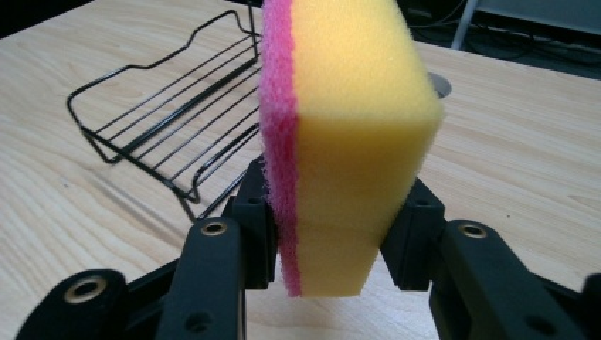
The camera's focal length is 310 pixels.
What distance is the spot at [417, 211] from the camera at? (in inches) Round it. approximately 3 in
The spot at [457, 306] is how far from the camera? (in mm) approximately 66 mm
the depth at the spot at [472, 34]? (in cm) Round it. approximately 171 cm
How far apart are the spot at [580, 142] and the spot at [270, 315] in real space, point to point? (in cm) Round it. approximately 28 cm
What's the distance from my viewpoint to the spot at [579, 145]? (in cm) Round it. approximately 25 cm
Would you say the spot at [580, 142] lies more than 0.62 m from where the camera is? no
